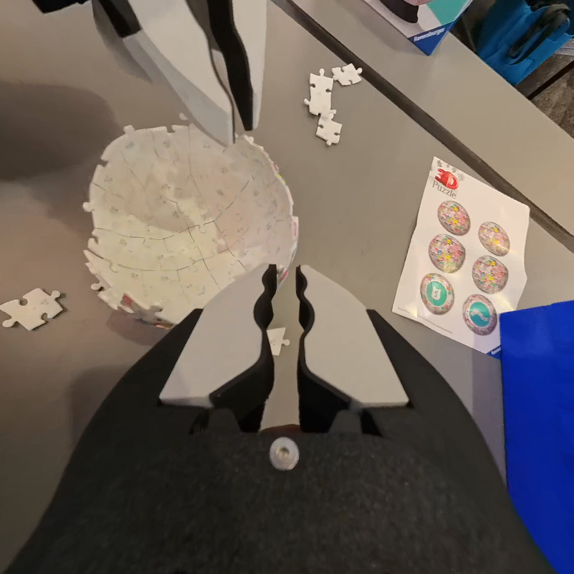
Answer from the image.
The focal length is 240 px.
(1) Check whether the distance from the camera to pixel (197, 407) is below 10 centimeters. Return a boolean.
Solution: True
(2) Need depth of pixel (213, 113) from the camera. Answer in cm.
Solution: Approx. 11.3 centimeters.
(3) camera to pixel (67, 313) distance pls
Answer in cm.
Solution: Approx. 19.3 centimeters.
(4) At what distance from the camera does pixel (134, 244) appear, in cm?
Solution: Approx. 16.9 centimeters.
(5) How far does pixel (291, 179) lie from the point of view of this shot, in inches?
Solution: Approx. 10.1 inches.
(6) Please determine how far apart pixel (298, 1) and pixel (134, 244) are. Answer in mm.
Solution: Approx. 377 millimeters.
